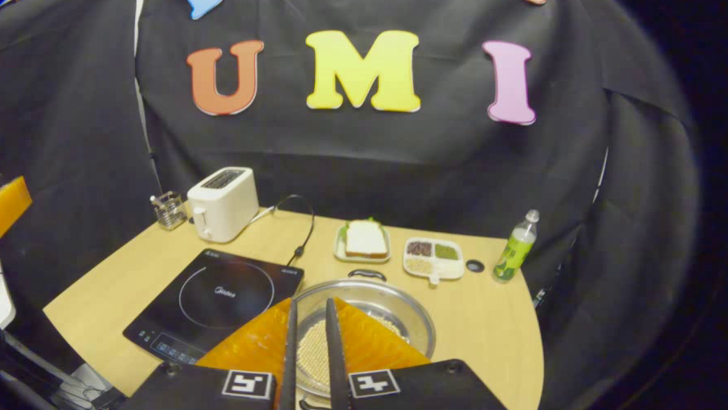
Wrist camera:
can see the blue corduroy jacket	no
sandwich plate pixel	[343, 256]
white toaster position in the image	[222, 202]
